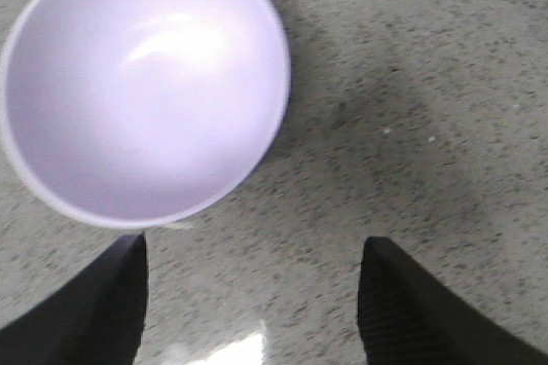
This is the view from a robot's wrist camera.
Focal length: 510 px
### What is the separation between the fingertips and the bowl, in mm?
I estimate 186 mm.

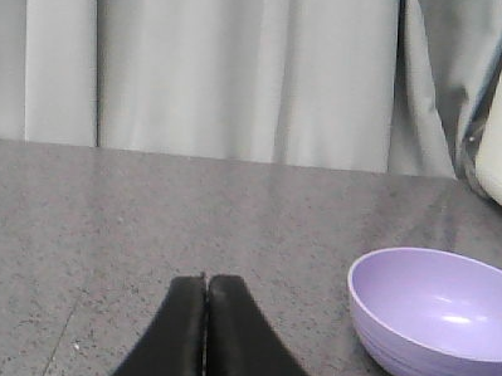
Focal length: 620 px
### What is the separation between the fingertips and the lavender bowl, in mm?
I estimate 400 mm.

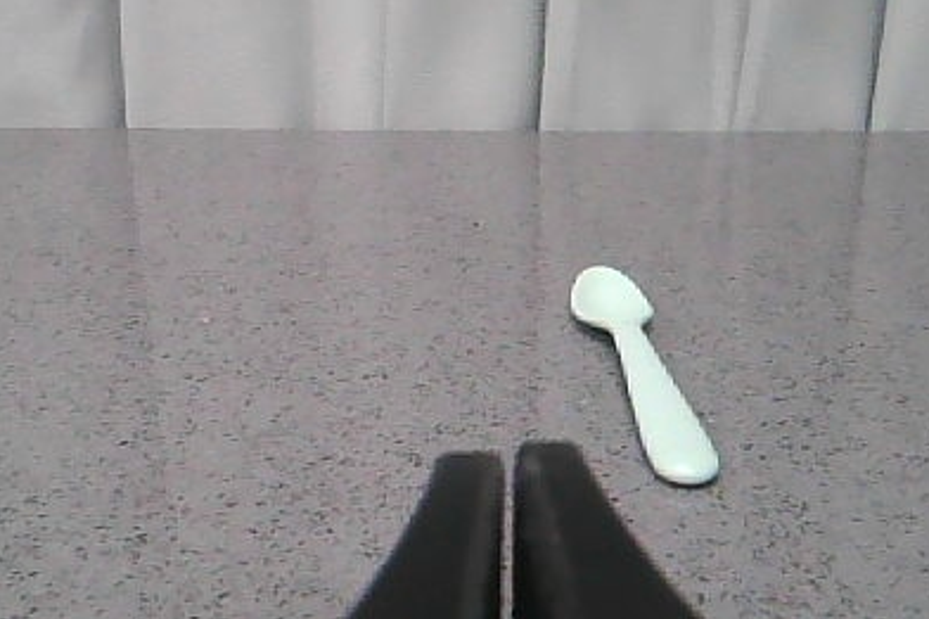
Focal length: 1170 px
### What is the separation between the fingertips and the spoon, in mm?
I estimate 365 mm.

